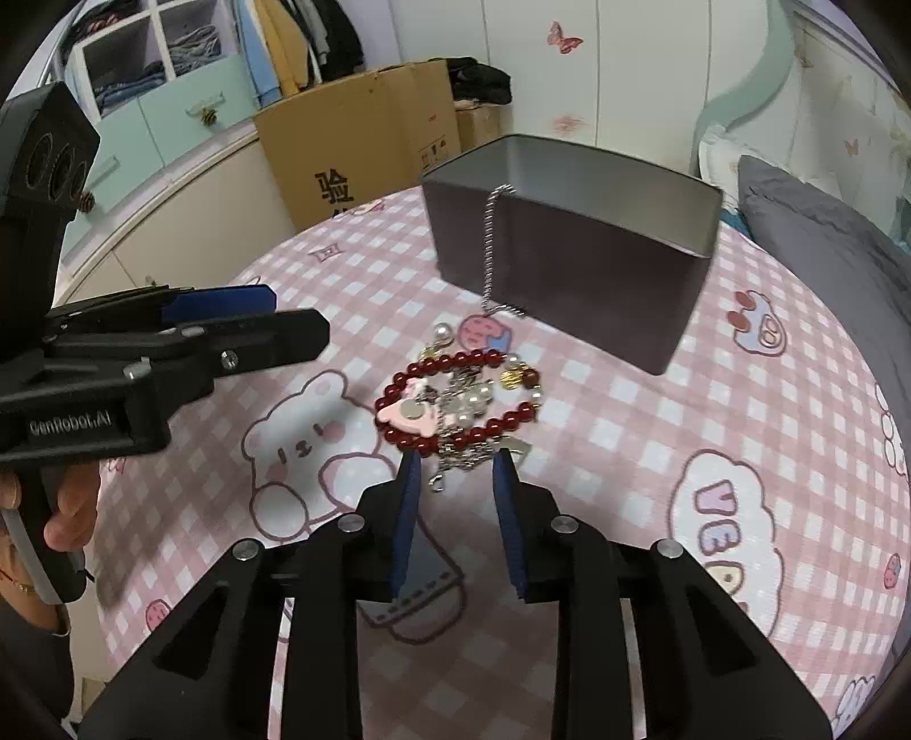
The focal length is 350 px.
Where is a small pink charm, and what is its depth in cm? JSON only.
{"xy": [415, 417], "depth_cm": 14.4}
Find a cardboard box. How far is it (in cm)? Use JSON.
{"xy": [349, 142], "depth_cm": 65.1}
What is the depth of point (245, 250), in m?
0.817
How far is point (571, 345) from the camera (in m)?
0.164
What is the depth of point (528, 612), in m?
0.097
